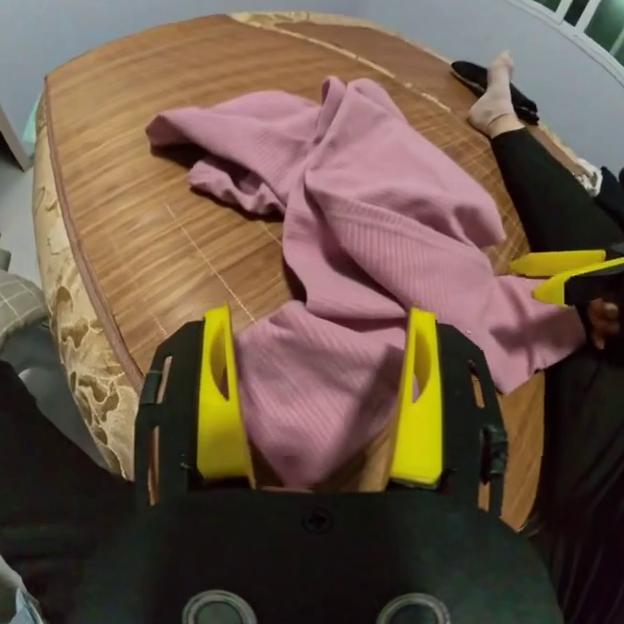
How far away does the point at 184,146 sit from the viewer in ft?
1.03

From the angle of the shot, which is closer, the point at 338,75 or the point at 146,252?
the point at 146,252

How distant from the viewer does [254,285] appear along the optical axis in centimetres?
25.3

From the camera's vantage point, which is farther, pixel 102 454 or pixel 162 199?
pixel 162 199

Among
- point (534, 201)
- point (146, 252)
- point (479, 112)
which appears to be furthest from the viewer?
point (479, 112)

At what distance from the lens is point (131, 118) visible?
0.33 meters

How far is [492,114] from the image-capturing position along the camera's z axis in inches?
18.05

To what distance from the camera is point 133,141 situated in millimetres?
307

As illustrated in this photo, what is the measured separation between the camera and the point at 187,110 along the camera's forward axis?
0.24 metres

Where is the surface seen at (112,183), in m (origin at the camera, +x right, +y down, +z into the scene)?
(-0.265, -0.169, 0.272)

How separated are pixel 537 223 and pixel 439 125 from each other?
31.0 centimetres

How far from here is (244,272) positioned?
25.6 centimetres

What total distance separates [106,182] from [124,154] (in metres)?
0.06

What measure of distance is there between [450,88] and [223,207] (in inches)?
36.02

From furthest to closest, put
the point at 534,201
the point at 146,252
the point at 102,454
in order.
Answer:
1. the point at 534,201
2. the point at 146,252
3. the point at 102,454

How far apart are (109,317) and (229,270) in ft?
0.42

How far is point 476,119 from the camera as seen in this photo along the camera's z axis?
19.55 inches

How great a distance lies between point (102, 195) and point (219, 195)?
0.17 meters

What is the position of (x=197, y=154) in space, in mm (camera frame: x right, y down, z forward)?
(-158, -214, 309)

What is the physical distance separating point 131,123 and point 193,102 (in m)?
0.11

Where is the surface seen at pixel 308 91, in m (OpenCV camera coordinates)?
(-0.010, -0.445, 0.430)

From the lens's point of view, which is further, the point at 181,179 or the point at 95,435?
the point at 181,179

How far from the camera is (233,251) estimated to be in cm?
26.3
